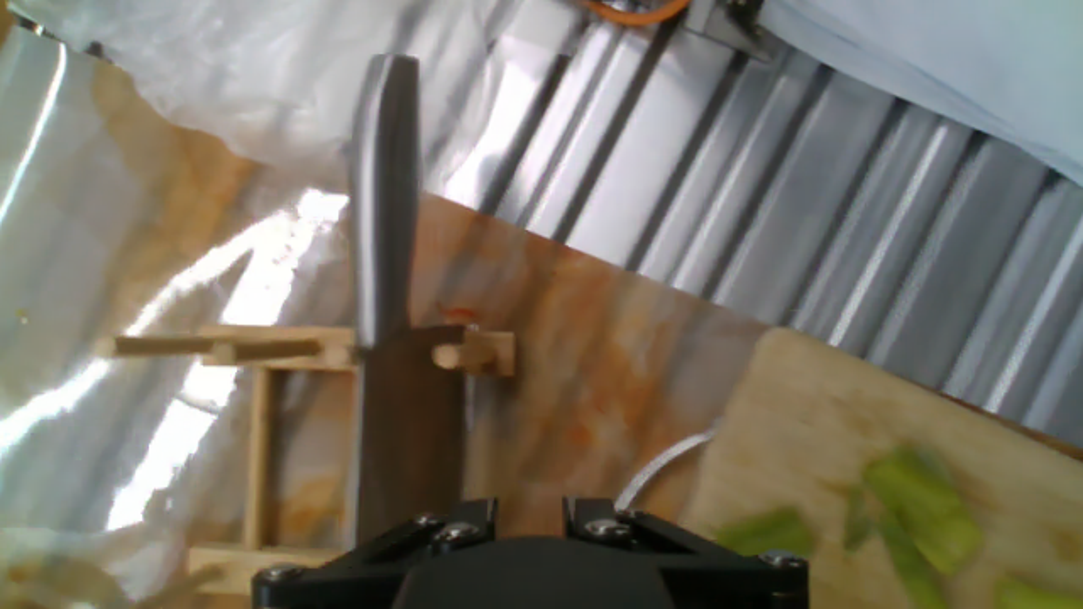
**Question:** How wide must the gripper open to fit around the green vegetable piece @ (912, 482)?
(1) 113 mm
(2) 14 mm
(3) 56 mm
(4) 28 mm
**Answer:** 4

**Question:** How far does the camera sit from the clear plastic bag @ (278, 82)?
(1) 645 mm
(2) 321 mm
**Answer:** 2

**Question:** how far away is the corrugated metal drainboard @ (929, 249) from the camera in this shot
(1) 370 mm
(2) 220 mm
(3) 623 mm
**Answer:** 1

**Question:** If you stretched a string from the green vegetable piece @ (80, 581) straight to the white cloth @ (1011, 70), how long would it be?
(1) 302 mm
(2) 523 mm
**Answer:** 2

